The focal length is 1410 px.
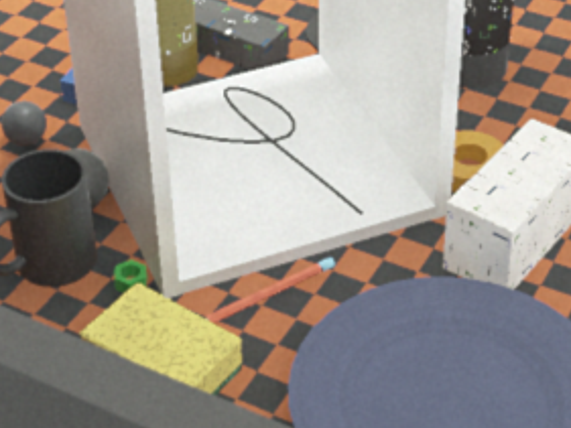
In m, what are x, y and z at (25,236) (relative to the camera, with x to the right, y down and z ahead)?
(-0.214, 0.018, 1.157)

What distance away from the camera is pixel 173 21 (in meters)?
1.352

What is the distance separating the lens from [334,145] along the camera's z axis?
1.305 meters

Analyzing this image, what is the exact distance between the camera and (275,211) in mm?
1236

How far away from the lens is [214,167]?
1283 mm

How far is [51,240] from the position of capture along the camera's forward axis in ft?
3.791

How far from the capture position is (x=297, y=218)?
4.034 ft

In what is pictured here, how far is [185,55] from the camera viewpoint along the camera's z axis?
54.59 inches

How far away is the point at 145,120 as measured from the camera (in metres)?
1.058

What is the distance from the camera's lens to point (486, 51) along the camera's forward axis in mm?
1362
